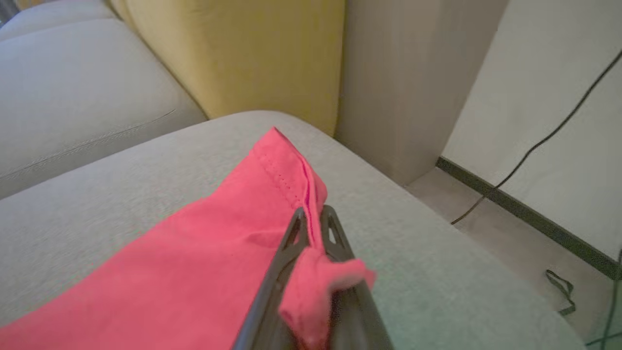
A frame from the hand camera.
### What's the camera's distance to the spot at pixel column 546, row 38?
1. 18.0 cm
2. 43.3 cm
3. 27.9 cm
2

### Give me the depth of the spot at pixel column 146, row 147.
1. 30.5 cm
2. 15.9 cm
1

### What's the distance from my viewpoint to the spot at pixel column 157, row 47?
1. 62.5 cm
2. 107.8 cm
1

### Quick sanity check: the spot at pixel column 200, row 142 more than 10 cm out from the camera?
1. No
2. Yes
2

